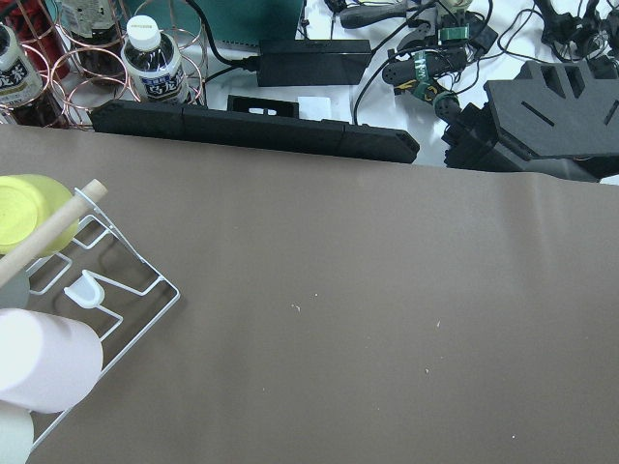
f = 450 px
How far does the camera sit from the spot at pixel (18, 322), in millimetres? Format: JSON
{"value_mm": 306}
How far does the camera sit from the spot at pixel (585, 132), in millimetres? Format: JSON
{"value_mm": 614}
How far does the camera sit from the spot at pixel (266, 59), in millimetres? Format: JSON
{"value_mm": 645}
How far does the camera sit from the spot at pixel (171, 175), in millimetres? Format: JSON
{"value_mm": 522}
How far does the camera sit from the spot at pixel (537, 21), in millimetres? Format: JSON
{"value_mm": 826}
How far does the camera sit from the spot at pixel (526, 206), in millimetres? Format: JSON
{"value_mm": 586}
